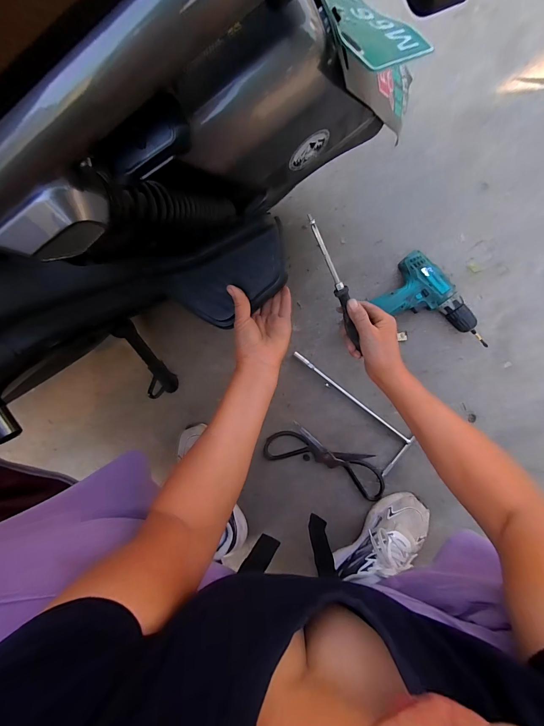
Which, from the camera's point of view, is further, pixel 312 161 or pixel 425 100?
pixel 425 100

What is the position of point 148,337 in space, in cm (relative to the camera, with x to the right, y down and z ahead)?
(-28.0, -5.8, 69.5)

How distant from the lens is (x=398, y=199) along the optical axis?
25.21 inches

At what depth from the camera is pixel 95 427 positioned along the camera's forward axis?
2.171ft

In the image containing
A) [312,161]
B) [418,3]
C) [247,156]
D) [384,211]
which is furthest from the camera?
[384,211]

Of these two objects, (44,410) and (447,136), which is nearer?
(447,136)

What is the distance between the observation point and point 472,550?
46.6 centimetres

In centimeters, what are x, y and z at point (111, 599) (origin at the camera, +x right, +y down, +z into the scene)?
(-10.6, 15.5, 20.3)

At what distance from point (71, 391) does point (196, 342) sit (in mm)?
294

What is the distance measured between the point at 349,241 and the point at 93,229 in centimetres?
53.6

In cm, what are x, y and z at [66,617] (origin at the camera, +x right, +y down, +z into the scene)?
(-12.2, 15.2, 18.4)

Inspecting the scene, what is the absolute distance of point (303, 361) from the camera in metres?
0.635

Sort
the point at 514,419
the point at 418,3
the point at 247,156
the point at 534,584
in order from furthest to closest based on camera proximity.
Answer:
the point at 514,419 > the point at 247,156 > the point at 534,584 > the point at 418,3

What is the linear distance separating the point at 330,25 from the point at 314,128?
0.277 ft

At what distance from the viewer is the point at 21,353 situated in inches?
14.48

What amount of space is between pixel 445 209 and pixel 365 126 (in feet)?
1.076

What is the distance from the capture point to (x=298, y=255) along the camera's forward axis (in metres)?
0.655

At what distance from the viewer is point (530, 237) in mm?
593

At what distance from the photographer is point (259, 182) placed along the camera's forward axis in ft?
1.207

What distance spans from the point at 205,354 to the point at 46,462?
425mm

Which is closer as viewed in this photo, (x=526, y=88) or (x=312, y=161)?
(x=312, y=161)

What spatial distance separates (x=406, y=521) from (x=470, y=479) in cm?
24.4

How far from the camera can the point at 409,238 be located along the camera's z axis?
2.085 ft
